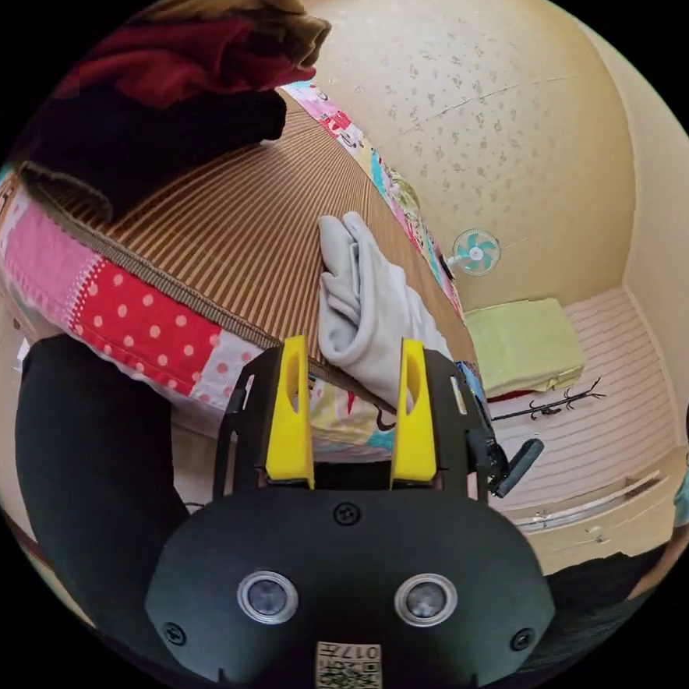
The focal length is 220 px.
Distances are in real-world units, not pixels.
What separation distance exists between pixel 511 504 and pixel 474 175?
2.890m

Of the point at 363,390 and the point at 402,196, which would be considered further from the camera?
the point at 402,196

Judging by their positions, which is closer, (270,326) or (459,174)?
(270,326)

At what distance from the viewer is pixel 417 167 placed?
1.109 m

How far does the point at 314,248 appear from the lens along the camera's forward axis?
0.296m

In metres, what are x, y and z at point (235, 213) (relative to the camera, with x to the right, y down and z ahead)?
(-0.122, -0.142, 0.201)

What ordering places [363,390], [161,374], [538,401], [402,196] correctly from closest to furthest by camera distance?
[161,374]
[363,390]
[402,196]
[538,401]

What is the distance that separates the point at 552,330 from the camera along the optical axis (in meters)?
1.513

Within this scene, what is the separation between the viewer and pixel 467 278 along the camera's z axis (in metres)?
1.720

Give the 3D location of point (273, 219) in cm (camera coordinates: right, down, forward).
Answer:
(-9.2, -15.8, 24.7)

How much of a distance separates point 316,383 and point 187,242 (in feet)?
0.615

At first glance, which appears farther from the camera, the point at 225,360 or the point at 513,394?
the point at 513,394

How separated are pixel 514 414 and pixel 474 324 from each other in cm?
102.1

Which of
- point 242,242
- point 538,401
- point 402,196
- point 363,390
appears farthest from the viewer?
point 538,401

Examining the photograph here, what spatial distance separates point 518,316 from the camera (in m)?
1.734

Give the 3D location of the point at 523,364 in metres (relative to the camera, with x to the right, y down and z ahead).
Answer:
(1.635, 0.189, 1.601)

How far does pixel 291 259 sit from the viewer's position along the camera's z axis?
252 millimetres

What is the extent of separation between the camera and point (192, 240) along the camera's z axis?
0.155 metres

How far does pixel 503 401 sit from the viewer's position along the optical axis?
1.898 m

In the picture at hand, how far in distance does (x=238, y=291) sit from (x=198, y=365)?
73mm

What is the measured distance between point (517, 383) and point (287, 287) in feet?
7.314

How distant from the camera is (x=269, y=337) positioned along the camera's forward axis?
196mm

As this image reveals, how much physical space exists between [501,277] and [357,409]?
2.063 meters
